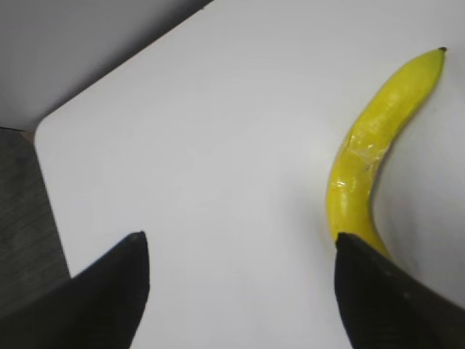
Compared with the fingertips, the banana at [374, 149] sits off to the side by 3.8 inches right.
Along the tool axis, the banana at [374, 149] sits beyond the tool tip by 5.6 inches.
